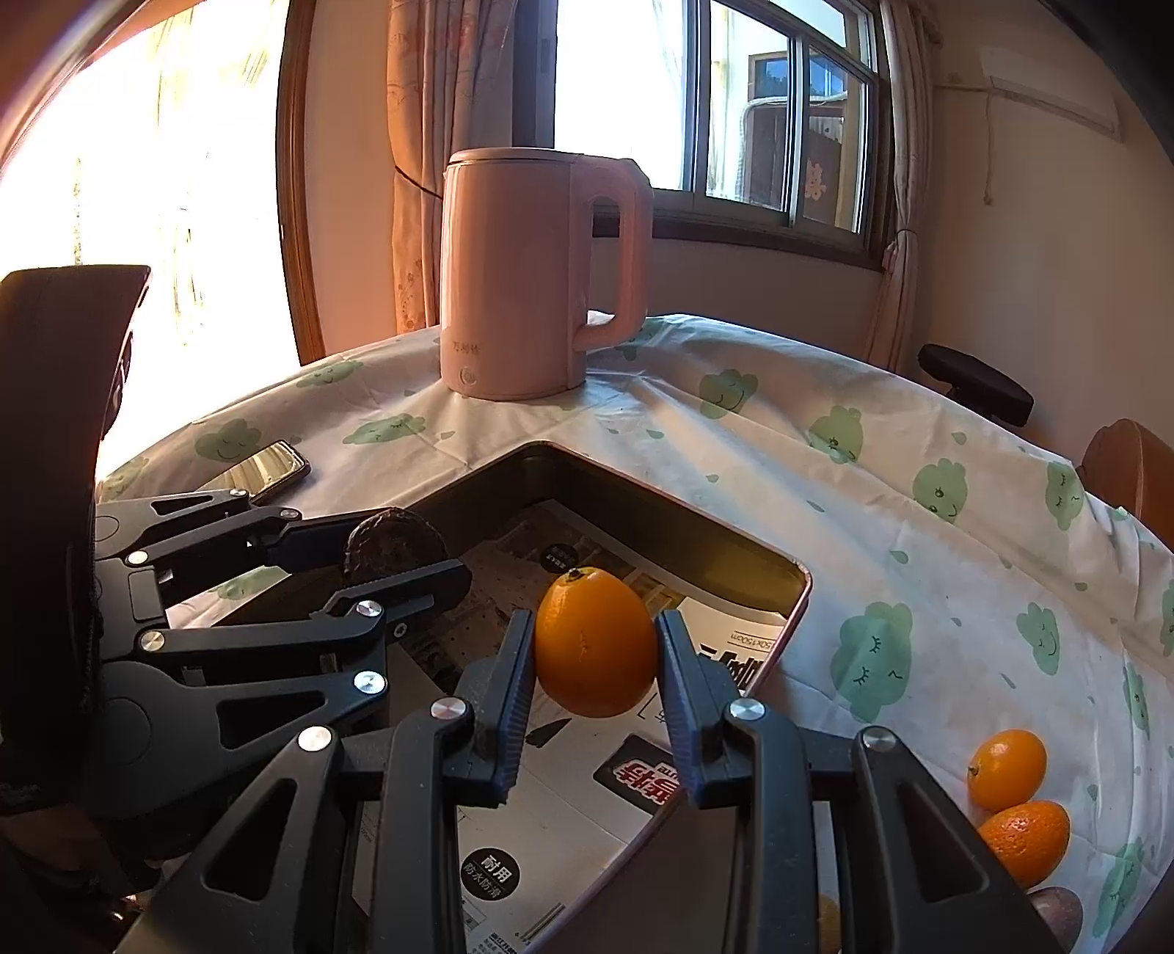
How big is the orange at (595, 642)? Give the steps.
Physical span ≈ 3.0 cm
Edges: (535, 642), (656, 642)
Span in pixels = 656 − 535 = 121 px
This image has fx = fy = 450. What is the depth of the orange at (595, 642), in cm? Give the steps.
Distance from the camera = focal length × physical span ÷ span in pixels = 450 × 3.0 ÷ 121 = 11.2 cm
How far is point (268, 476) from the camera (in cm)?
26.1
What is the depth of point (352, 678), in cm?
8.5
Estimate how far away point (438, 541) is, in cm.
15.4
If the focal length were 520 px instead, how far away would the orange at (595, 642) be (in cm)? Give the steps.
Distance from the camera = focal length × physical span ÷ span in pixels = 520 × 3.0 ÷ 121 = 12.9 cm
